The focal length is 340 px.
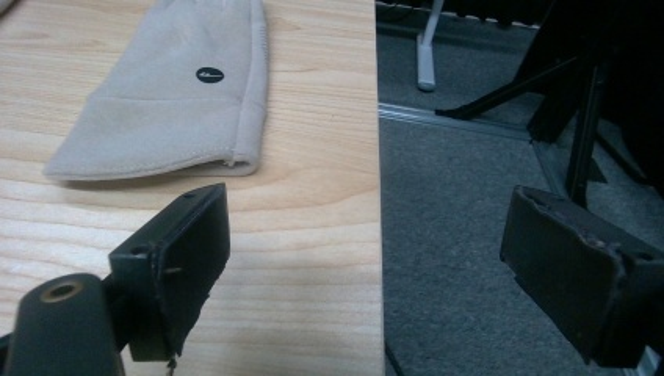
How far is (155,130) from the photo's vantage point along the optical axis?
0.522 feet

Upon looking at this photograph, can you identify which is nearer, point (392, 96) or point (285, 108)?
point (285, 108)

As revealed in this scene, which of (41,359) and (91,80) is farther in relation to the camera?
(91,80)

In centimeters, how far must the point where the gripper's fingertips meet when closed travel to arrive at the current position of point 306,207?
4.4

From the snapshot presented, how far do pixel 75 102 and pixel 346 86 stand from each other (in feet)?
0.512

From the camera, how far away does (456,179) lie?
1039mm

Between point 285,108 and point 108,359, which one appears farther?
point 285,108

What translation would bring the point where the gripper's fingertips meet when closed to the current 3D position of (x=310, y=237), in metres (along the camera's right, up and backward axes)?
(-0.017, -0.014, -0.029)

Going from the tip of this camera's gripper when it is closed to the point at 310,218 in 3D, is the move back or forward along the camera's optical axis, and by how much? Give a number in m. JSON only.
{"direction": "forward", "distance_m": 0.036}

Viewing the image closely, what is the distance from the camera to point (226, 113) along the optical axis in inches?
6.76

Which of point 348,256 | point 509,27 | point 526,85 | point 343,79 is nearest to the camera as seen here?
point 348,256

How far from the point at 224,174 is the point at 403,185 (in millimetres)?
880

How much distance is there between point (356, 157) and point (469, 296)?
2.404ft

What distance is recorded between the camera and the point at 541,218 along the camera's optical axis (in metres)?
0.077

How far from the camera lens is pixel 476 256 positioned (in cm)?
86.3

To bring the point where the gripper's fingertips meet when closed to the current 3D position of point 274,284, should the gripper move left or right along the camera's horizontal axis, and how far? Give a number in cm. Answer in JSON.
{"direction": "left", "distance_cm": 3.0}

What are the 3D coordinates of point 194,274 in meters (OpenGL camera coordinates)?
(-0.030, -0.019, -0.075)

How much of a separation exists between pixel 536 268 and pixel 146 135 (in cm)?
16.0

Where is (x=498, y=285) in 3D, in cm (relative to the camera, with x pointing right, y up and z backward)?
(40.2, -23.7, -81.5)

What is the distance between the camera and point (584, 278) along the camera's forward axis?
6.5cm

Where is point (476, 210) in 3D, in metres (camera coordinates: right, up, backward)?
(0.413, -0.066, -0.964)

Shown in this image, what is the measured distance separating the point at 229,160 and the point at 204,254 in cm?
8.1

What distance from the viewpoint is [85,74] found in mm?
204

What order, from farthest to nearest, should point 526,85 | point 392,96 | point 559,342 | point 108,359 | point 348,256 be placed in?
point 392,96
point 526,85
point 559,342
point 348,256
point 108,359

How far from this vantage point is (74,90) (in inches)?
7.60

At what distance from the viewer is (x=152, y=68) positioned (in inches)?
7.53

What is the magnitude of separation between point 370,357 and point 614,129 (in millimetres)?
1555
